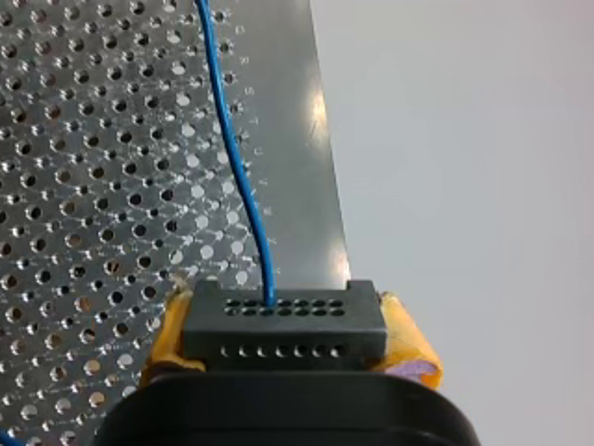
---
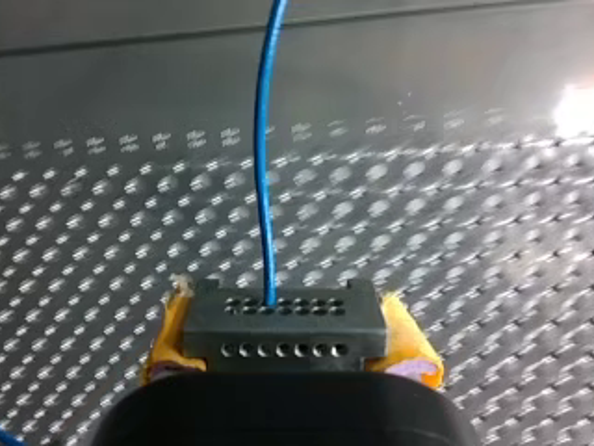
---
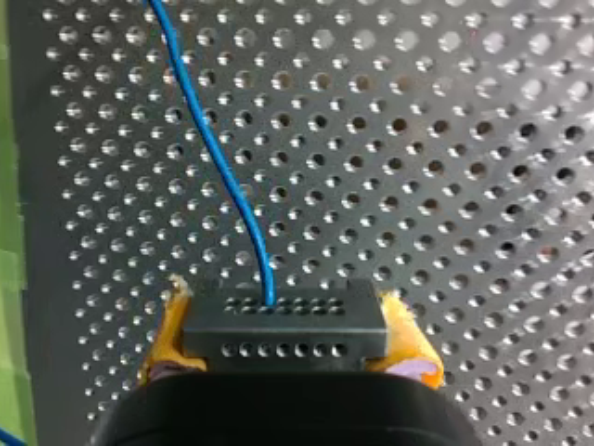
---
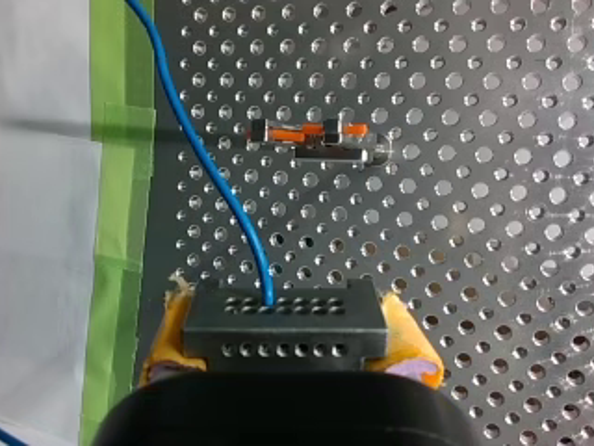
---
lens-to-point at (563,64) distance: 30.7cm
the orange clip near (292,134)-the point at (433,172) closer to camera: The orange clip near (292,134)
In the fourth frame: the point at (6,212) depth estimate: 43.5cm
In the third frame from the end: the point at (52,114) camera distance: 31.9cm
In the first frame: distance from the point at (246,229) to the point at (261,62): 11.0cm
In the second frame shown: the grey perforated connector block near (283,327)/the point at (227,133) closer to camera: The grey perforated connector block near (283,327)
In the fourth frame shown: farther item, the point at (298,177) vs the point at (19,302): The point at (19,302)
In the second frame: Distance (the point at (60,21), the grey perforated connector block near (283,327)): 26.9cm
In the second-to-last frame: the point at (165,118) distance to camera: 30.8cm
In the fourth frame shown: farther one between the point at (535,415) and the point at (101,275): The point at (101,275)
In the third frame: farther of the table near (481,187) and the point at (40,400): The point at (40,400)
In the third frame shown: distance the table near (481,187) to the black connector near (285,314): 19.8cm
